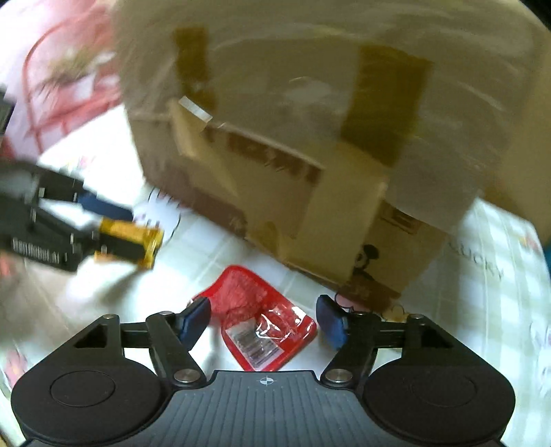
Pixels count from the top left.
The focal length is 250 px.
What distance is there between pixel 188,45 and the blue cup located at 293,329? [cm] There isn't a blue cup in this view.
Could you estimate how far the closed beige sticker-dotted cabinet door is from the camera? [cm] There isn't a closed beige sticker-dotted cabinet door in this view.
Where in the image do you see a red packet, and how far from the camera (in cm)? 262,320, 17.3 cm
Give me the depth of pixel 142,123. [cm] About 19.9 cm from the camera.
